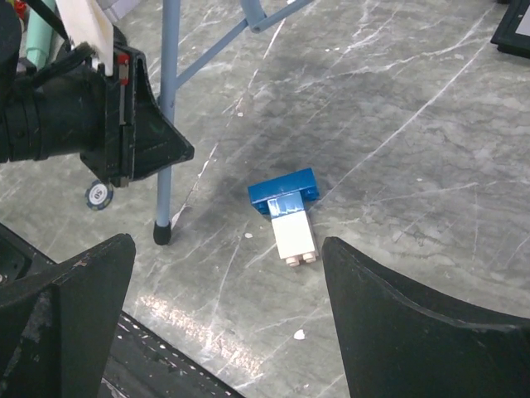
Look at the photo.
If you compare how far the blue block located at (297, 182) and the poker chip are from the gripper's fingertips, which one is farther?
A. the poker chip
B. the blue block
A
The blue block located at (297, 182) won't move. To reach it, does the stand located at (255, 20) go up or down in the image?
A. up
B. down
B
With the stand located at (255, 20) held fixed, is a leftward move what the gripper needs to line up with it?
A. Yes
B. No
B
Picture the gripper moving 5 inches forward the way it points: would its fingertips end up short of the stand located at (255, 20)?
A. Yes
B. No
A
